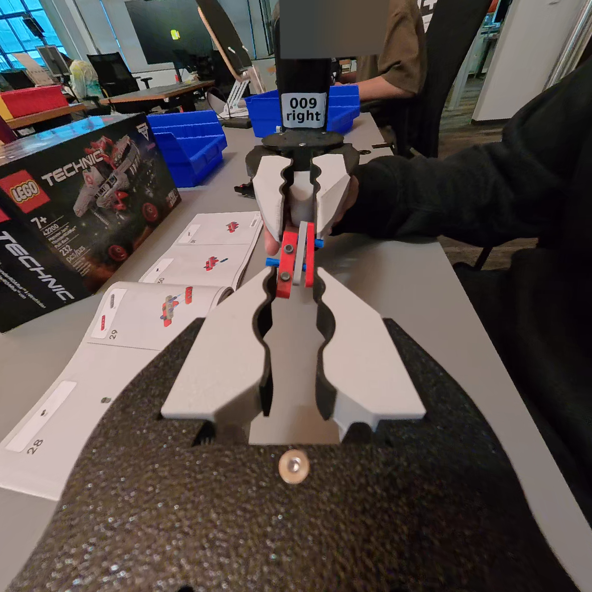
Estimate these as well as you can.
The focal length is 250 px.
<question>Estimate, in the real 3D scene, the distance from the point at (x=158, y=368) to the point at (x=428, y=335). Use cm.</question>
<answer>21.5</answer>
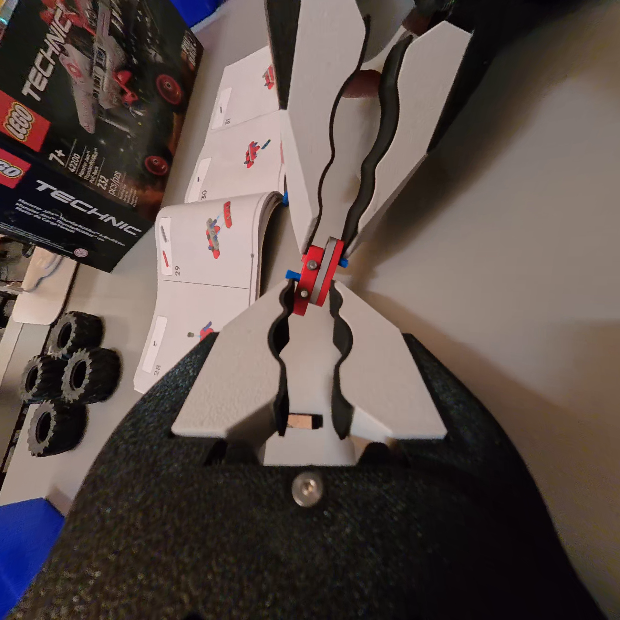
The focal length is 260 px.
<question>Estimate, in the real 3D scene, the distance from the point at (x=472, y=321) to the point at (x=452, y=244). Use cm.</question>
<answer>4.7</answer>
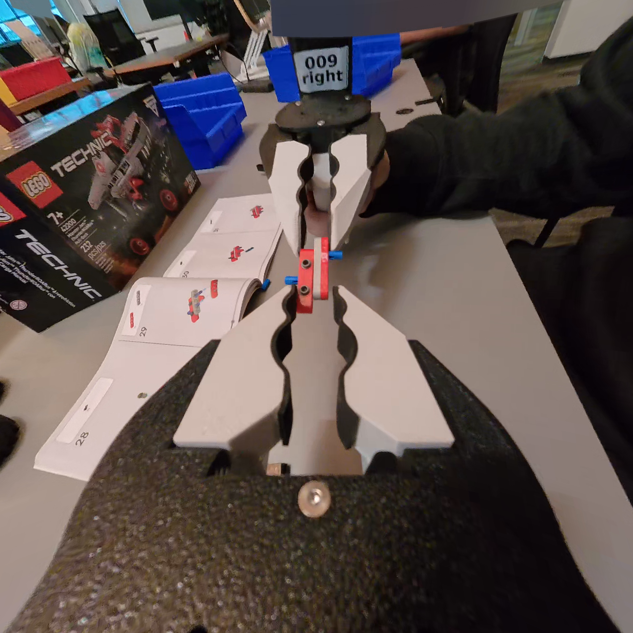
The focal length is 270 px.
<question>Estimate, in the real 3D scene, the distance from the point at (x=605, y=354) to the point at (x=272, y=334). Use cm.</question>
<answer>26.7</answer>
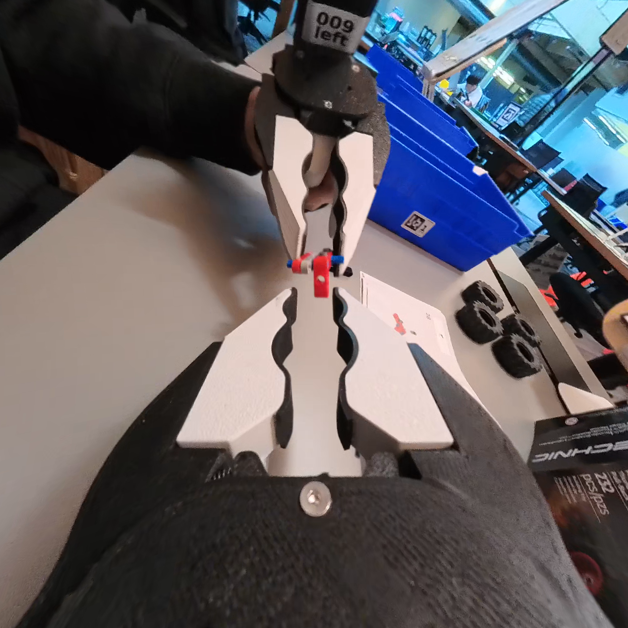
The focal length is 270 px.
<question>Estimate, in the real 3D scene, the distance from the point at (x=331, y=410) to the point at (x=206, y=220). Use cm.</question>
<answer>19.7</answer>
